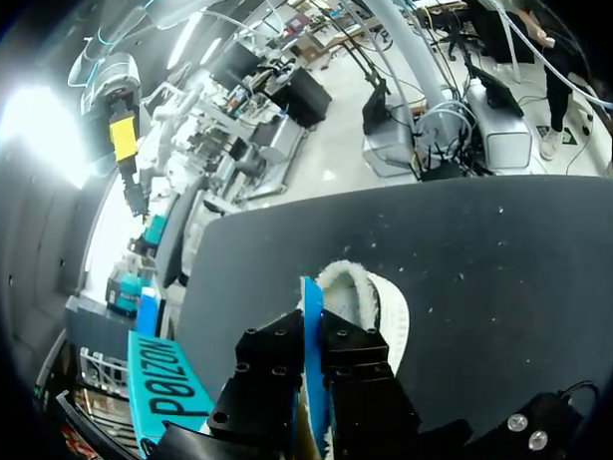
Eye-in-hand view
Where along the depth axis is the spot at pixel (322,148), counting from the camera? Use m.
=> 1.708 m.
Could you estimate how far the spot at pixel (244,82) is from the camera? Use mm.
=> Estimated at 1628 mm.
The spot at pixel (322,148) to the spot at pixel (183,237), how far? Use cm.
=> My estimate is 128.9 cm.
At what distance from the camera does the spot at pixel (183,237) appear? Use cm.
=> Maybe 105.1 cm.
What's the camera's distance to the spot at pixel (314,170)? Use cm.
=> It's roughly 164.4 cm from the lens.
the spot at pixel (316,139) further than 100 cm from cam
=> Yes.
